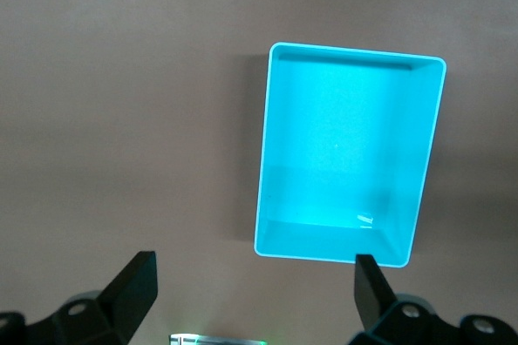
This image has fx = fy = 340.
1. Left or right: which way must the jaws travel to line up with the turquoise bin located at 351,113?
right
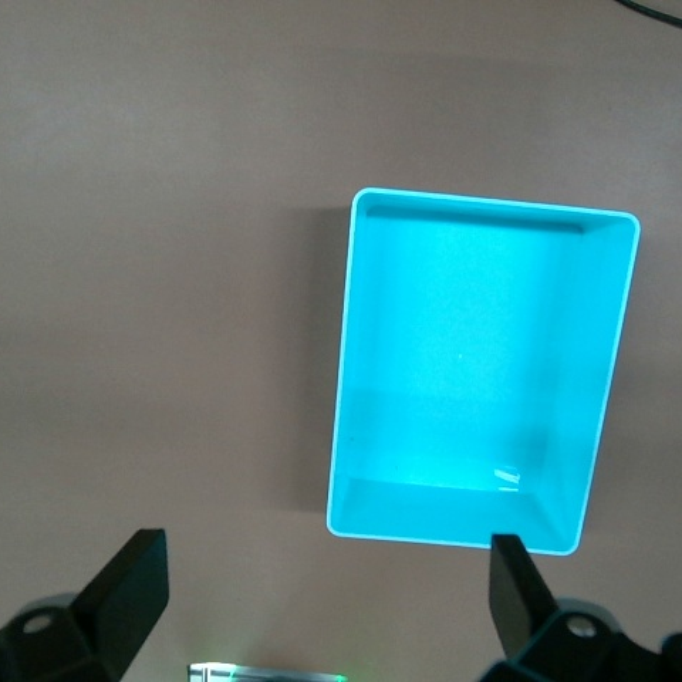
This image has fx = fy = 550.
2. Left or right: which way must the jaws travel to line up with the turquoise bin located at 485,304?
right
